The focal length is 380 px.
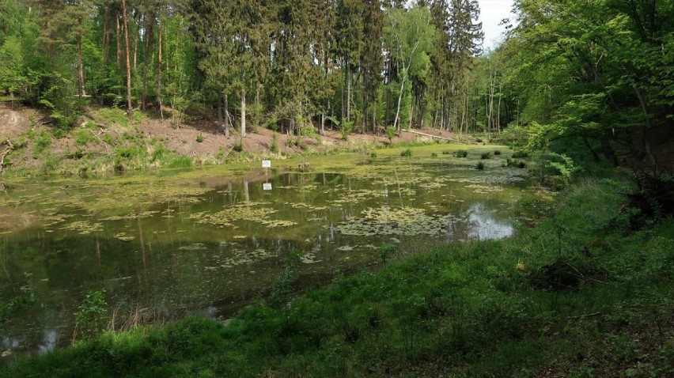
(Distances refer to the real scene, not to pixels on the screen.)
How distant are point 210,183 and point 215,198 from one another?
435 centimetres

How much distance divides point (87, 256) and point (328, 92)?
34.9m

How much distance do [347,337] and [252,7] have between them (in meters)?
35.0

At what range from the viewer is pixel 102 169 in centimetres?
2552

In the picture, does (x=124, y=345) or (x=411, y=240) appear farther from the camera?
(x=411, y=240)

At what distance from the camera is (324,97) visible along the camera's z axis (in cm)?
4266

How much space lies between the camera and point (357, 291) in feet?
22.8

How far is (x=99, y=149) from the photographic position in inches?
1069

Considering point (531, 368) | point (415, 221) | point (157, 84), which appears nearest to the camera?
point (531, 368)

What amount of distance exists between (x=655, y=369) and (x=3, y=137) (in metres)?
33.7

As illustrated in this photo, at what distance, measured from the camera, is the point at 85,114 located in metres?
30.6

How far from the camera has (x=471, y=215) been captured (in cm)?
1345

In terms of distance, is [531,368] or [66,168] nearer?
[531,368]

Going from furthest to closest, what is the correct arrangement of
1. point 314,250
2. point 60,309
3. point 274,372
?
point 314,250 → point 60,309 → point 274,372

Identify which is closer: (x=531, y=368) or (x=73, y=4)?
(x=531, y=368)

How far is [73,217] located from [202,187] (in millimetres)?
6484

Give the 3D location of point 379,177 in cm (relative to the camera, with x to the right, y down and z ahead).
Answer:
(248, -67, 2258)

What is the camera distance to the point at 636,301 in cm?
439

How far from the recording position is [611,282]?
523cm

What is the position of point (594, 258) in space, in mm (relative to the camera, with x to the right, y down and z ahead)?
(4228, 1149, 6316)

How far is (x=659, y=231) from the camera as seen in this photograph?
23.0 feet

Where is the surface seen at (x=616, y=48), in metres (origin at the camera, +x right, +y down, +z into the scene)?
(7.34, -3.68, 10.09)

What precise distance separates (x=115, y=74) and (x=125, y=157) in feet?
40.8
